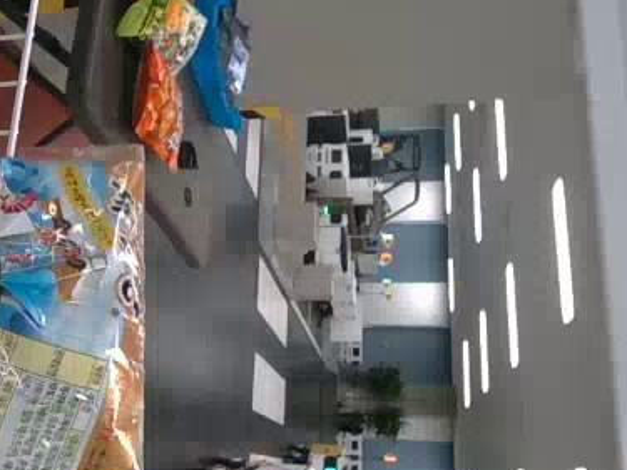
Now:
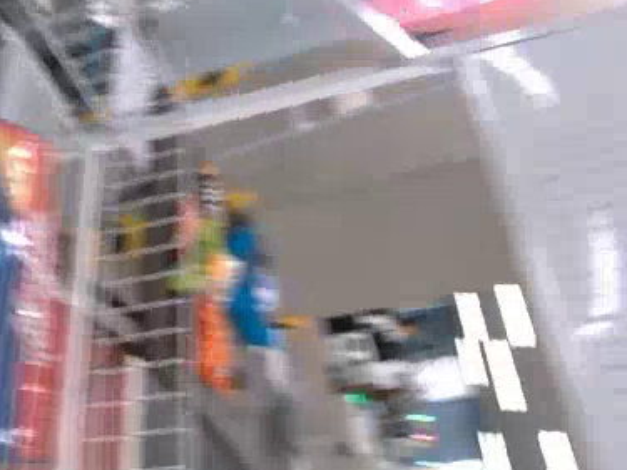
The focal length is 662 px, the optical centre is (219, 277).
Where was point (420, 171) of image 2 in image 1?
out of view
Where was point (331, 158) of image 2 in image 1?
out of view
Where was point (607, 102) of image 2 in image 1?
out of view
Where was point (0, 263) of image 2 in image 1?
out of view
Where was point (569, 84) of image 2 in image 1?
out of view
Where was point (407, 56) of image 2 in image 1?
out of view
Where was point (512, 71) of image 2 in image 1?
out of view
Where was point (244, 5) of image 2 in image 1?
out of view
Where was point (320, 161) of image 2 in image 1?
out of view
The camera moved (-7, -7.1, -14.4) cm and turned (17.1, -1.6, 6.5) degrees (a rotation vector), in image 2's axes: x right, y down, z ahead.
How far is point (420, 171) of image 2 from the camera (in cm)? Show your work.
Same point in image 1: out of view, so can't triangulate
Depth by eye ≈ 202.0 cm
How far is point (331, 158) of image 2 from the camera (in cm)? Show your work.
Same point in image 1: out of view, so can't triangulate
Depth by eye ≈ 203.5 cm
